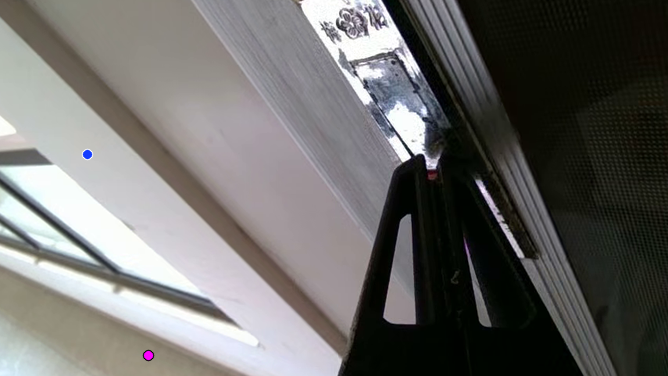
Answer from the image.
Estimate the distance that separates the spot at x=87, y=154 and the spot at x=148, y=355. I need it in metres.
About 1.952 meters
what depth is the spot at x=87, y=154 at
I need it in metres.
About 0.870 meters
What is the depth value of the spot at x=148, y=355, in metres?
About 2.551 meters
